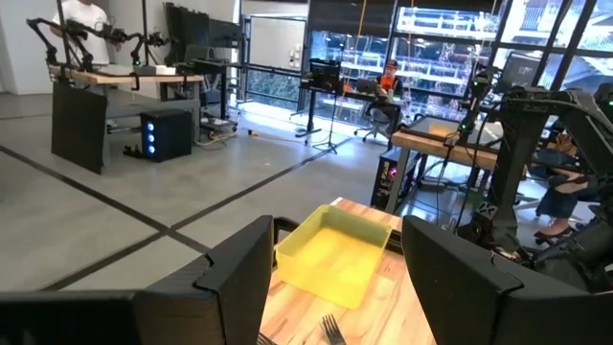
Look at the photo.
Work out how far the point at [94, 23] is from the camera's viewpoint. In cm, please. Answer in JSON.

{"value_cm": 324.0}

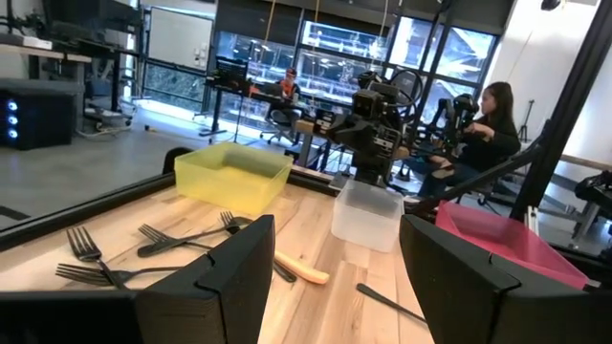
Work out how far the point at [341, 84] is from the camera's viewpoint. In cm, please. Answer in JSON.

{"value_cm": 466.9}

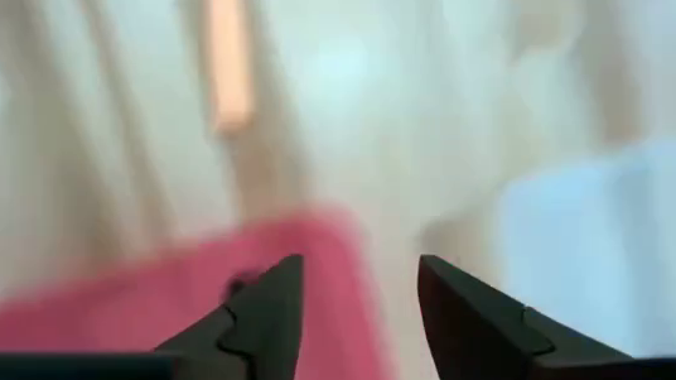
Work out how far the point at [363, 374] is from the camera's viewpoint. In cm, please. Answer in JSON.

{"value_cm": 23.5}

